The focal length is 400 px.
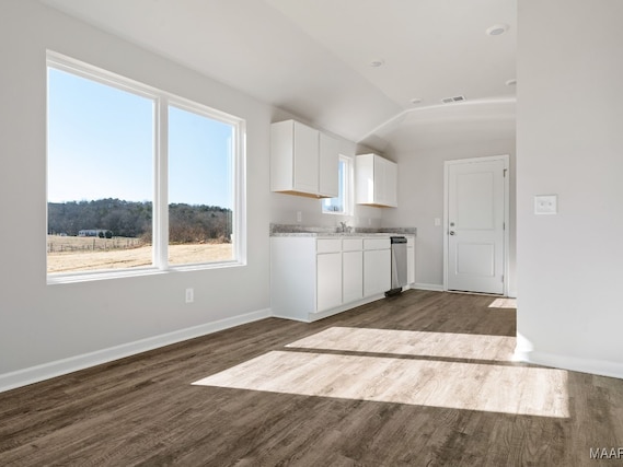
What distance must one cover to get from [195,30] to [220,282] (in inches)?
85.9

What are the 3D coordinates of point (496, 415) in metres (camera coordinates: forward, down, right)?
(2.01, 0.92, 0.93)

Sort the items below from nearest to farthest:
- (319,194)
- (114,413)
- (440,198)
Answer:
(114,413)
(319,194)
(440,198)

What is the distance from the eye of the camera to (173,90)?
3.38 metres

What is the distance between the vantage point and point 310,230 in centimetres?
498

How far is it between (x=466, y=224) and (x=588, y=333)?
367 centimetres

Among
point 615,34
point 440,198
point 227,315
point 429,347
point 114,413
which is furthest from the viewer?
point 440,198

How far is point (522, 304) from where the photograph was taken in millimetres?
2858

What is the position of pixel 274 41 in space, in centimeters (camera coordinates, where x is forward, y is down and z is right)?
(354, -172, -33)

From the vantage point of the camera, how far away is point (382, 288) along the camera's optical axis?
5.49 metres

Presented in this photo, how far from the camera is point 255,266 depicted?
422 cm

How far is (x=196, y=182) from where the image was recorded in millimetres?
3732

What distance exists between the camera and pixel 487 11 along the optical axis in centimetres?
321

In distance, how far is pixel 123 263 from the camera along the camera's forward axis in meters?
3.11

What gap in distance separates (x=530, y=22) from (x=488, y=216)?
11.7 feet

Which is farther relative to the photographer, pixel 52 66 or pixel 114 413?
pixel 52 66

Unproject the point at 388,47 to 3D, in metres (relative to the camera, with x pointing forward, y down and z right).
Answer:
(3.86, -1.81, 0.74)

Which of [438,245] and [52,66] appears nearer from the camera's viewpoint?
[52,66]

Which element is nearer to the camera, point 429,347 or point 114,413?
point 114,413

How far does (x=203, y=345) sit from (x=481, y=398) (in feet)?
6.89

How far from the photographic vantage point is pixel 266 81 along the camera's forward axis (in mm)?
4041

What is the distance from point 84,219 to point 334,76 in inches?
115

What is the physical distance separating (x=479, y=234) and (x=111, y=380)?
529 cm
